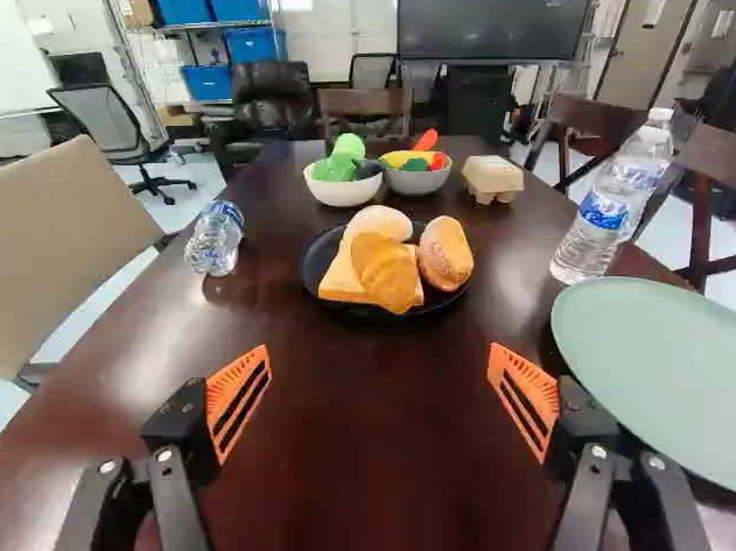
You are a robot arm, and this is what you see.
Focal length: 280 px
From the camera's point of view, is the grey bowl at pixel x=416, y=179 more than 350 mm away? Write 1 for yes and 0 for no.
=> 1
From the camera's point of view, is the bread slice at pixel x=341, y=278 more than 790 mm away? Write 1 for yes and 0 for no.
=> 0
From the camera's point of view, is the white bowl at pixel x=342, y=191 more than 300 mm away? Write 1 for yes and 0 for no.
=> 1
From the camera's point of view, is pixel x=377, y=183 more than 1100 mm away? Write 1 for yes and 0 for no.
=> 0
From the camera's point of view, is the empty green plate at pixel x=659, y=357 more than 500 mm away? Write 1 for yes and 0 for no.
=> 0
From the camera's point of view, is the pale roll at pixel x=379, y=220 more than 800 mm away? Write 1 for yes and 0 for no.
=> 0
